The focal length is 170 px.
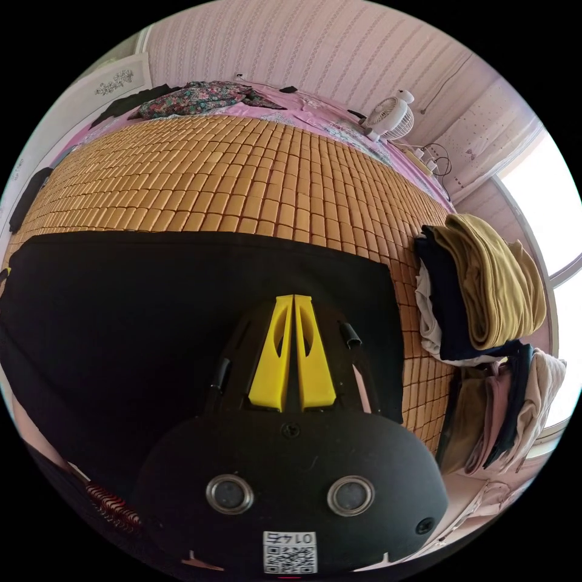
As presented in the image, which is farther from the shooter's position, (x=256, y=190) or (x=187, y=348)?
(x=256, y=190)

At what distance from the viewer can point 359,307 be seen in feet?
0.635

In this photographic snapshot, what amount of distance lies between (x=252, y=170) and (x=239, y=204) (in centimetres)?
8.6

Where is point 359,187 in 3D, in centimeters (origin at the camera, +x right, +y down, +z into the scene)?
(14.3, -21.7, 28.6)

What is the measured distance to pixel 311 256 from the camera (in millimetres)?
196

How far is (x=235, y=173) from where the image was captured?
0.728ft

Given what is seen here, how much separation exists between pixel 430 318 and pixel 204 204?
349mm

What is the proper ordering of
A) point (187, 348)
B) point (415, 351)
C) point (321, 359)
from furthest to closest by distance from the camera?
point (415, 351), point (187, 348), point (321, 359)

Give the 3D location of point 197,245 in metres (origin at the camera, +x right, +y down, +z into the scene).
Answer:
(-0.097, -0.053, 0.161)

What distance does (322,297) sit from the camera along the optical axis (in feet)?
0.604

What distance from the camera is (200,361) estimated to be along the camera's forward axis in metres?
0.131

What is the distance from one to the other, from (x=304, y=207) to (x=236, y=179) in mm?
116

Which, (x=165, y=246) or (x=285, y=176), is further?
(x=285, y=176)

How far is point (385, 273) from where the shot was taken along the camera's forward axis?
0.225 metres

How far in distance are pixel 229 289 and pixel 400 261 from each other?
0.867ft

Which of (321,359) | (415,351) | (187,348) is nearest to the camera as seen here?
(321,359)

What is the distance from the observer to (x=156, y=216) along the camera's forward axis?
0.563 ft

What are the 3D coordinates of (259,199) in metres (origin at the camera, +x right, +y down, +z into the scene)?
(-0.041, -0.132, 0.211)

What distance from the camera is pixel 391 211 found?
294 mm

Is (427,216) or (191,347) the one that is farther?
(427,216)

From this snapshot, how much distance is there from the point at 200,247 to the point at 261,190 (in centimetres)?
12.9

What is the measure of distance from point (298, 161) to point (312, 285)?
26.0 cm

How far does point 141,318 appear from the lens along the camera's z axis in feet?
0.406
